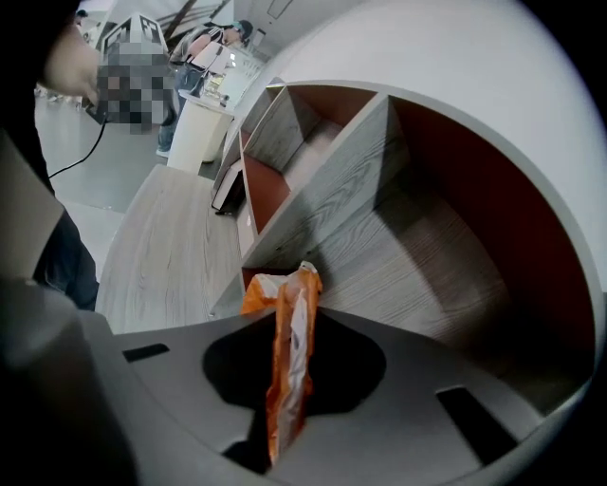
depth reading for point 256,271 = 0.225 metres.
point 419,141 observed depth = 0.101 metres.
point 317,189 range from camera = 0.142 metres.
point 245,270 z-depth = 0.214 metres.
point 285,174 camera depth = 0.412 metres.
